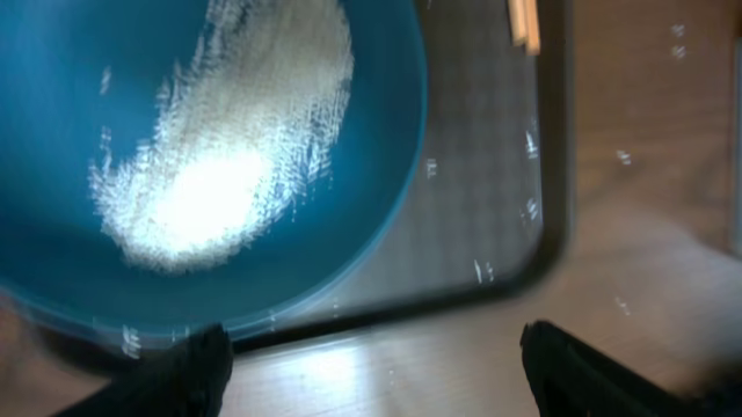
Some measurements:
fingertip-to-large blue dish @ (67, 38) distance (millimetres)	191
